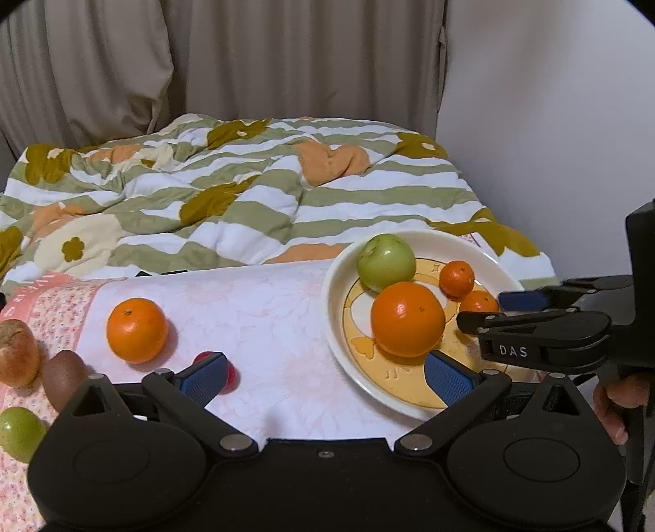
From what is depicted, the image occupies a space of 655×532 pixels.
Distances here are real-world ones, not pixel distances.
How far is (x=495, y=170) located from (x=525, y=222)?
21.3cm

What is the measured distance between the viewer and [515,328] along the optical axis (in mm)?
160

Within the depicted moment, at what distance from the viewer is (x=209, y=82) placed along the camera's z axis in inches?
39.56

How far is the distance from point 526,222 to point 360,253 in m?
0.735

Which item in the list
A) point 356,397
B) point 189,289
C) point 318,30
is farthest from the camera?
point 318,30

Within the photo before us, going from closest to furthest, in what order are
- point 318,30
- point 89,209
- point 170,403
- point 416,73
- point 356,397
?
point 170,403
point 356,397
point 89,209
point 318,30
point 416,73

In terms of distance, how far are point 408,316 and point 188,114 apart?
4.212 feet

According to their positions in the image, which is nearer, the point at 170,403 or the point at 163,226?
the point at 170,403

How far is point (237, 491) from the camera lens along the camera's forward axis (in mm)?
46

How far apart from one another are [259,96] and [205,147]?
0.420 metres

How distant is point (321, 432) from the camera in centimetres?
20.5

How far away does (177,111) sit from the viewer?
1.059 m

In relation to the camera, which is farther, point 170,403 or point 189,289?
point 189,289

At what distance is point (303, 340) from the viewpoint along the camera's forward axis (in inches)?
10.07

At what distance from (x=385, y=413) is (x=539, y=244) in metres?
0.767

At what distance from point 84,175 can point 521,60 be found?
4.498 feet

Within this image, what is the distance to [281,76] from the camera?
3.465 feet

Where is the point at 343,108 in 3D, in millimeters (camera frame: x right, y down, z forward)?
(75, -793, 1208)

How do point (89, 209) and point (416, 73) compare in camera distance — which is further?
point (416, 73)

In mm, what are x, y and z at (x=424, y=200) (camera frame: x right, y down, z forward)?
(242, -211, 716)

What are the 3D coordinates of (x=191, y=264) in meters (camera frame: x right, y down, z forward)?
(-0.240, -0.037, 0.506)

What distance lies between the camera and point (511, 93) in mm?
656

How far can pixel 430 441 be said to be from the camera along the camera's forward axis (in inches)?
2.40
